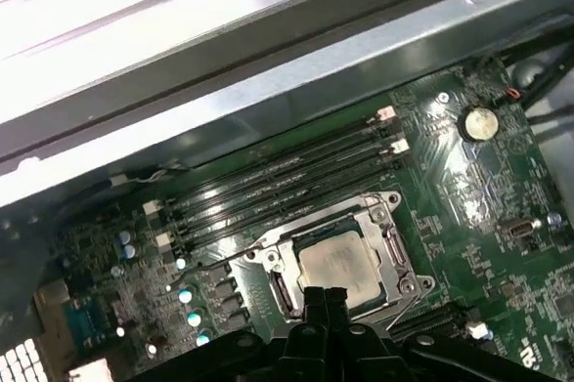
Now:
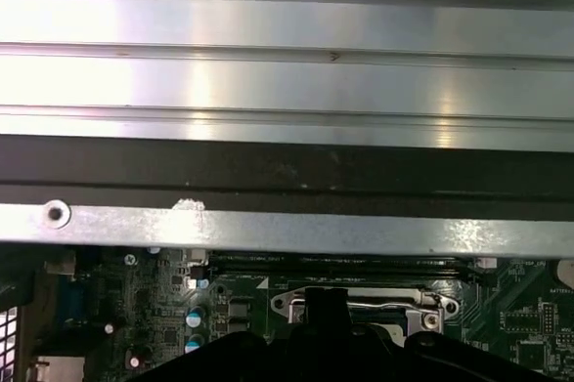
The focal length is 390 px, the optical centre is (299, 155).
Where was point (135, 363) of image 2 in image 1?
[154, 350]
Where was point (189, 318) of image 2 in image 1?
[181, 296]
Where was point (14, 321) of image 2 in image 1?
[34, 351]
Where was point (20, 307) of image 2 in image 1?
[34, 338]
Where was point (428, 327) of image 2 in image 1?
[378, 222]
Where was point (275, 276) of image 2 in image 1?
[238, 234]
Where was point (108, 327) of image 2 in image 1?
[119, 331]
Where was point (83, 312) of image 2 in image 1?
[97, 328]
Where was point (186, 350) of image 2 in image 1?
[190, 324]
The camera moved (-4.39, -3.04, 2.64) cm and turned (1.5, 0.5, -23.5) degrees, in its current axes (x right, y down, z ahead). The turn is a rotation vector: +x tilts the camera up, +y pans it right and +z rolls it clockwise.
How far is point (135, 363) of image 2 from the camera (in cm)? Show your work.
Same point in image 1: (154, 350)
Lens distortion: small
Corrected for the turn = (154, 350) rotated by (-1.5, -0.5, 23.5) degrees = (80, 287)
Parallax in y = 287 - 363 = -76 px
Pixels from centre = 287 - 155 = 132 px
Depth = (focal length * move down - pixels from centre * move ahead) / parallax = (390 * (-3.04) - 132 * 2.64) / (-76) = (-1185.6 - 348.48) / (-76) = -1534.08 / (-76) = 20.2 cm
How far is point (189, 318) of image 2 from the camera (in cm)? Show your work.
Same point in image 1: (181, 296)
Lens distortion: small
Corrected for the turn = (181, 296) rotated by (-1.5, -0.5, 23.5) degrees = (127, 247)
Parallax in y = 247 - 318 = -71 px
Pixels from centre = 247 - 155 = 92 px
Depth = (focal length * move down - pixels from centre * move ahead) / parallax = (390 * (-3.04) - 92 * 2.64) / (-71) = (-1185.6 - 242.88) / (-71) = -1428.48 / (-71) = 20.1 cm
